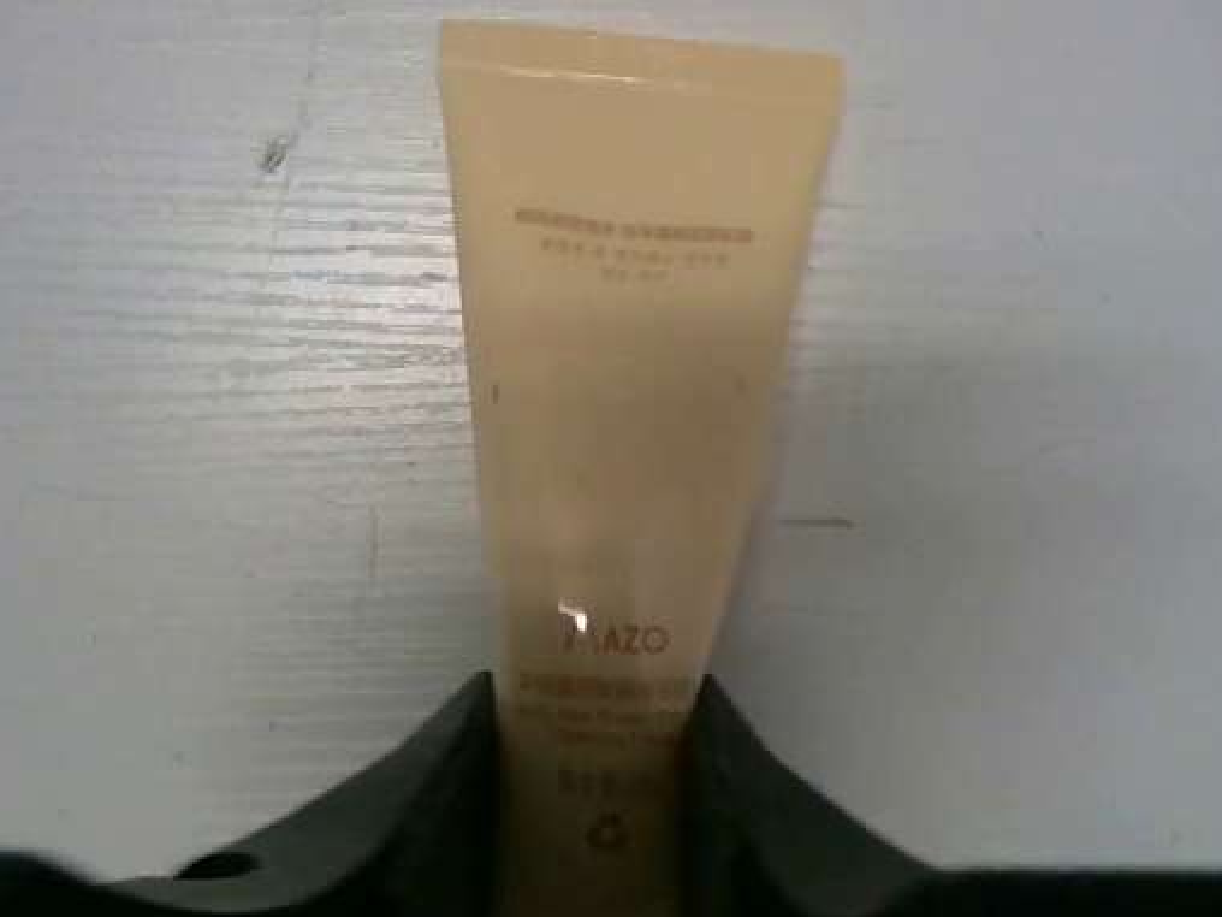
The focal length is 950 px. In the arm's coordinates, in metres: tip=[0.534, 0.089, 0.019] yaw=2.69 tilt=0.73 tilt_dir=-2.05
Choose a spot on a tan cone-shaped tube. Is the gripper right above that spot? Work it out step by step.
Tan cone-shaped tube: at (638, 174)
Where the gripper would land: (595, 696)
Offset right in the picture ~ 0.007 m
Offset up in the picture ~ 0.076 m
Picture right, in the arm's axes = (cos(yaw), sin(yaw)) = (cos(2.69), sin(2.69)) = (-0.900, 0.436)
Picture up, in the arm's axes = (-sin(yaw), cos(yaw)) = (-0.436, -0.900)
Move = offset right * picture right + offset up * picture up = 0.007 * (-0.900, 0.436) + 0.076 * (-0.436, -0.900) = (-0.039, -0.065) m
Goal = tip + move = (0.534, 0.089) + (-0.039, -0.065) = (0.495, 0.024) m
Distance to move = sqrt((-0.039)**2 + (-0.065)**2) = 0.076 m
Lined up (within 0.02 m)? 0.076 >= 0.02, so no
